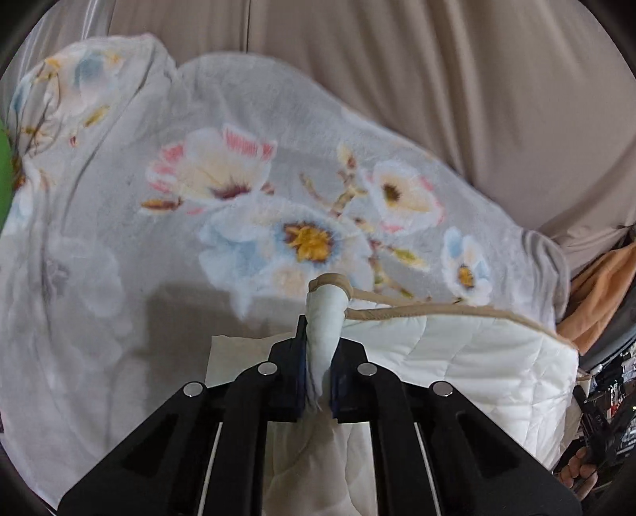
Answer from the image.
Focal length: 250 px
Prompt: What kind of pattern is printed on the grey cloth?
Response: Large flowers in soft colours

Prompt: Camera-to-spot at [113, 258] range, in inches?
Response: Around 7.7 inches.

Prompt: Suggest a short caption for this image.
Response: Gripper pinching a piece of quilted fabric

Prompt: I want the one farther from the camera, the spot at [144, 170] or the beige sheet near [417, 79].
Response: The beige sheet near [417, 79].

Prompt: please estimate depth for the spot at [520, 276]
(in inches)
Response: Around 18.8 inches.

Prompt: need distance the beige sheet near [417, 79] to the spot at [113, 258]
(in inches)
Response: Around 21.9 inches.

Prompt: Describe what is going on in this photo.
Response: A black two-fingered gripper is pinching a fold of white quilted fabric with tan edging. Behind it lies a grey cloth printed with flowers, on a smooth beige surface. At the right edge there is some brown fabric, part of a hand and another dark device.

